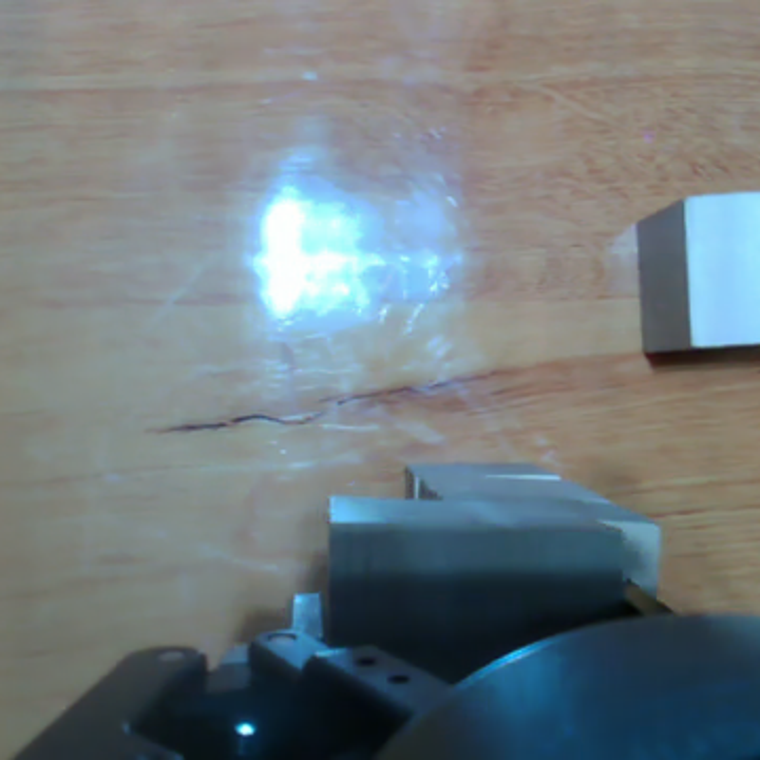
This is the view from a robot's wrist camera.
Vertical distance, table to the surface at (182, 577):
0.000 metres
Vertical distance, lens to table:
0.322 metres
